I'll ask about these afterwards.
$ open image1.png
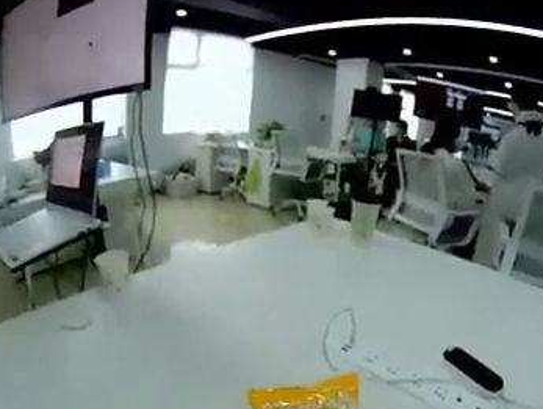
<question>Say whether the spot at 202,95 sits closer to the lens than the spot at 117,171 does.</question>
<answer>no</answer>
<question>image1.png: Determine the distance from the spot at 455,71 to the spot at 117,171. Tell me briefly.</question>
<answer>Straight line: 5.87 m.</answer>
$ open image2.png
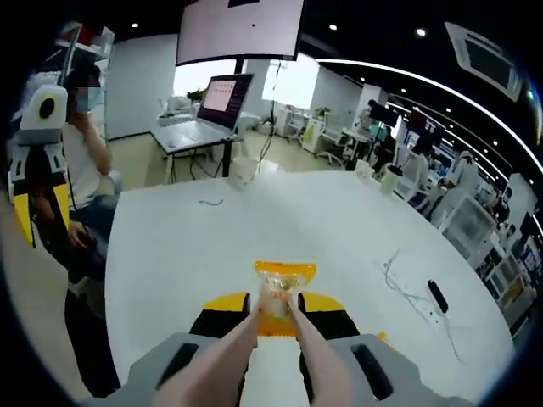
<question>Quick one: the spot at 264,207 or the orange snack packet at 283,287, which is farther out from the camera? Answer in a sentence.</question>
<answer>I think the spot at 264,207.</answer>
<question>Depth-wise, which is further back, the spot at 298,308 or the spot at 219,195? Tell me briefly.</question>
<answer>Farther: the spot at 219,195</answer>
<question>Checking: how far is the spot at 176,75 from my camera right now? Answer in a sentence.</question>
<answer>The spot at 176,75 sits about 2.35 m away.</answer>
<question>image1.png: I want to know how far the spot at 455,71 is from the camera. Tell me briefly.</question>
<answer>Depth: 5.24 m.</answer>
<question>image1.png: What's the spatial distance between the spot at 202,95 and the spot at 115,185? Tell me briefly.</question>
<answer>Roughly 3.46 m in a straight line.</answer>
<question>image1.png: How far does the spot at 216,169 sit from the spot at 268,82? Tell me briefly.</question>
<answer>roughly 2.11 m</answer>
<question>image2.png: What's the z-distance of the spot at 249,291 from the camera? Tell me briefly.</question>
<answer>Looks like 0.21 m.</answer>
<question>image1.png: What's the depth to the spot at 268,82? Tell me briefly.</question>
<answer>About 5.70 m from the camera.</answer>
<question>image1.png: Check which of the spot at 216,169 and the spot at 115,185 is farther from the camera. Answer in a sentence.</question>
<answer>The farther one is the spot at 216,169.</answer>
